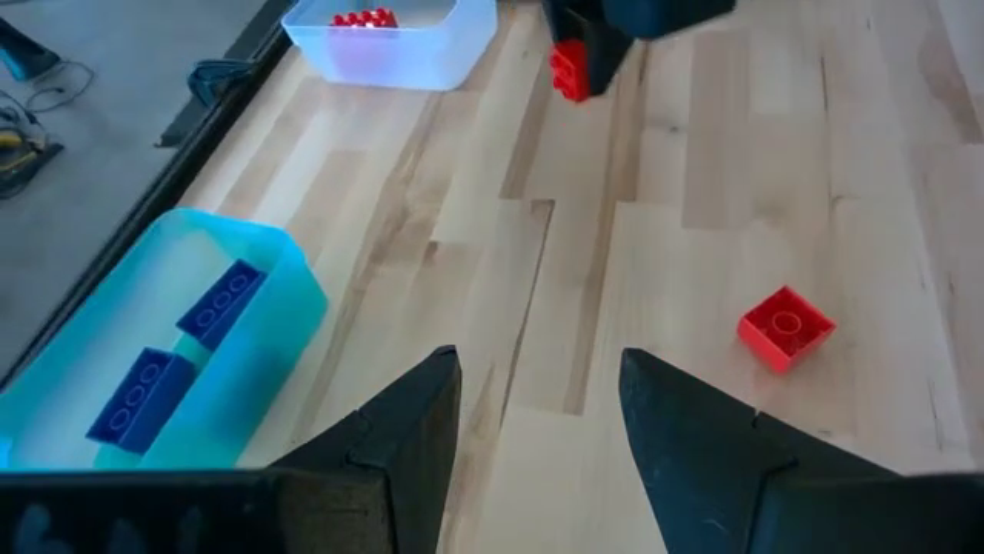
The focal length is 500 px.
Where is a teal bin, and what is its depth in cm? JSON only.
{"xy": [192, 243], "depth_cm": 36.5}
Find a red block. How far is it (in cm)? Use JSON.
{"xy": [784, 328], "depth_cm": 26.2}
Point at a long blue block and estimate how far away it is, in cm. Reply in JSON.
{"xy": [159, 379], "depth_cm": 32.1}
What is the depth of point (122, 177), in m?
2.090
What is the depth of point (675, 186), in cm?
34.3
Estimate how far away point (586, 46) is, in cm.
30.6
